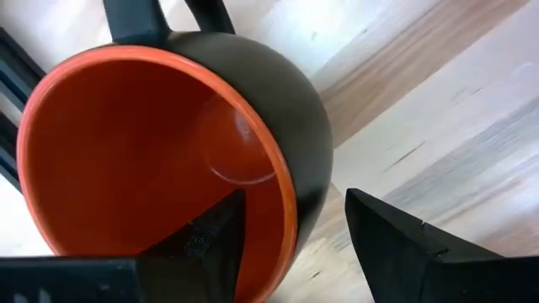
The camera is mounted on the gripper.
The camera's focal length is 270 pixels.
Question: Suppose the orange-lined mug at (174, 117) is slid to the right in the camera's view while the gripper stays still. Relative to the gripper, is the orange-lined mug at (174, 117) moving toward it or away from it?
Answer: toward it

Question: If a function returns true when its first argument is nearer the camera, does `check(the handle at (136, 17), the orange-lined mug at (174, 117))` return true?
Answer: yes

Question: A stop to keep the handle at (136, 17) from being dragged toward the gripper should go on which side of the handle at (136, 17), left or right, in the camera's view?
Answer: right

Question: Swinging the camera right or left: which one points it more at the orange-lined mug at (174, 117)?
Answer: left

